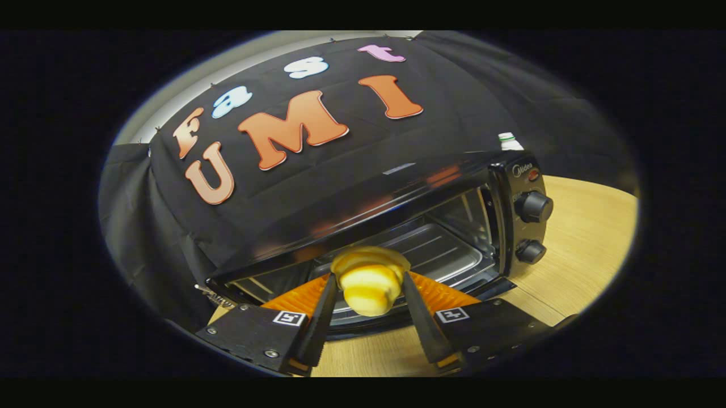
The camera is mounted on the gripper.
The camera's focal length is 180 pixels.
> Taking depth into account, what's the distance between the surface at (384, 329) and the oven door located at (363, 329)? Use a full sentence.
The surface at (384, 329) and the oven door located at (363, 329) sit about 2.6 cm from each other.
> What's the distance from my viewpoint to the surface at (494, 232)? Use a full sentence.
Judging by eye, the surface at (494, 232) is 14.6 cm from the camera.
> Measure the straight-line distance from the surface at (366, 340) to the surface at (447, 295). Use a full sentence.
The actual distance between the surface at (366, 340) and the surface at (447, 295) is close to 15.3 cm.
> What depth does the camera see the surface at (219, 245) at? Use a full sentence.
Judging by eye, the surface at (219, 245) is 64.1 cm from the camera.
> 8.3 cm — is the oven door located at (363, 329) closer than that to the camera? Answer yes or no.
No.
